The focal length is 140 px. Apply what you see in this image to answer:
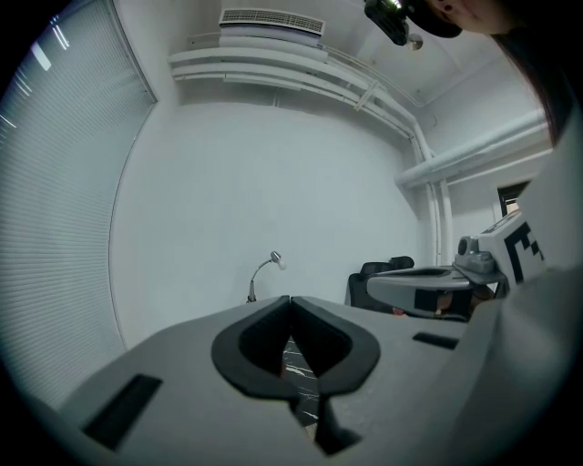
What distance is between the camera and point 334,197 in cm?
131.3

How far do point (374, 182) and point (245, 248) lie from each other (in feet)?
5.417

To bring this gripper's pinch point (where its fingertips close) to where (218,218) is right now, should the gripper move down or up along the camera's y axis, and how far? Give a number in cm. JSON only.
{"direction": "up", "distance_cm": 15.4}

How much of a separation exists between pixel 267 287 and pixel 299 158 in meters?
1.227

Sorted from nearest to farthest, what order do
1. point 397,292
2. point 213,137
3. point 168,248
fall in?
point 397,292
point 168,248
point 213,137

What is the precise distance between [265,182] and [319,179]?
52.7 cm

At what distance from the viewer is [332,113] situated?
1483 mm

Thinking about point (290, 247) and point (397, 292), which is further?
point (290, 247)

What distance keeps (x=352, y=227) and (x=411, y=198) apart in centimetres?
136.9

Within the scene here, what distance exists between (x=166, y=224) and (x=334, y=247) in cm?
149.8

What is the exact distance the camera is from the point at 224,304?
0.973 m

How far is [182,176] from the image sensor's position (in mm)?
973

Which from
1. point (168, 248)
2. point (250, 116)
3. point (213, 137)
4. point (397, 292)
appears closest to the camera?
point (397, 292)

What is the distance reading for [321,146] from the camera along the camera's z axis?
1352mm

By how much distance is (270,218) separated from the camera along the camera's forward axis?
1.136 metres

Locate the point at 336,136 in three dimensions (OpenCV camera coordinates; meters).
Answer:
(0.562, -1.150, 1.431)

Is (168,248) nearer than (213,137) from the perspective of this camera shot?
Yes

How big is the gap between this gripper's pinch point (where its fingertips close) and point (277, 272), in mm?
1043

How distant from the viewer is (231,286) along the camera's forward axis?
3.297 feet

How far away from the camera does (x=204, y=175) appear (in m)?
1.027

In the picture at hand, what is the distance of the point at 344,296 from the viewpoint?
122.3 cm

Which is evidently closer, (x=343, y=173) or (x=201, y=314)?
(x=201, y=314)

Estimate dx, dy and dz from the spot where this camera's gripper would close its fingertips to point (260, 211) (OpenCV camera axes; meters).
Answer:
(-0.260, -0.218, 1.011)

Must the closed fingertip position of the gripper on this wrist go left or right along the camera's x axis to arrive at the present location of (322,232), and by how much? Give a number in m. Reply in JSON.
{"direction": "right", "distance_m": 0.282}

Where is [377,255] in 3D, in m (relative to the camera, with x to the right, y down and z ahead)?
(0.979, 0.271, 1.379)

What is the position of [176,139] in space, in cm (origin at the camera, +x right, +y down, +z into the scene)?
(-112.3, -90.6, 96.7)

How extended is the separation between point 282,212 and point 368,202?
3.294ft
